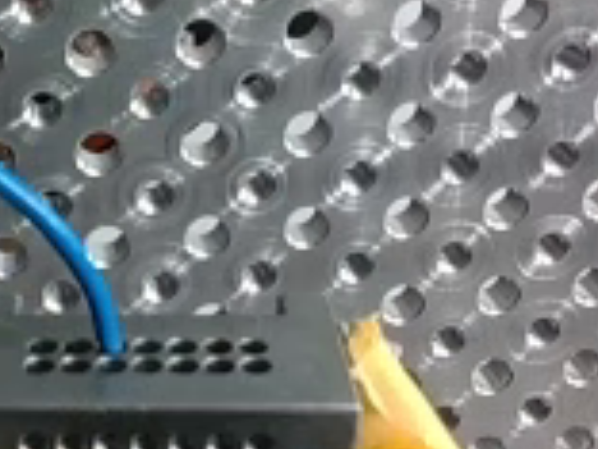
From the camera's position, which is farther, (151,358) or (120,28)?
(120,28)

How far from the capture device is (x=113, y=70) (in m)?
0.208

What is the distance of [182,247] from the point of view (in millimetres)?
228

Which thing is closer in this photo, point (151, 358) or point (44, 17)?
point (151, 358)

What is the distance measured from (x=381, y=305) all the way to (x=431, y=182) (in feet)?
0.093

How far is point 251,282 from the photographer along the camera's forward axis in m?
0.236

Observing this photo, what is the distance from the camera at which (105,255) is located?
225mm

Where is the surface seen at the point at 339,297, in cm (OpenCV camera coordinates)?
(0.8, 1.5, 24.1)

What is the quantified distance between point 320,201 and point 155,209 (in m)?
0.033

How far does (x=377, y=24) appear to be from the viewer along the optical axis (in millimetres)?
216

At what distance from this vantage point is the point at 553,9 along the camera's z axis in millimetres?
223

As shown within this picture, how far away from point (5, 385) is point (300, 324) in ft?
0.103

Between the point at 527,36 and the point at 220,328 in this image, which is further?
the point at 527,36

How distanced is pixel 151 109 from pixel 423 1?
0.175ft

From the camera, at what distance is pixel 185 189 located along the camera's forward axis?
222 millimetres

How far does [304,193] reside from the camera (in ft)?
0.750

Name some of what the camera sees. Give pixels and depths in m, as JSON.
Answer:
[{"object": "dark grey connector", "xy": [151, 385], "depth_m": 0.113}]

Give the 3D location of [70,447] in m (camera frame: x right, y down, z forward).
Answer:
(-0.022, 0.022, 0.112)
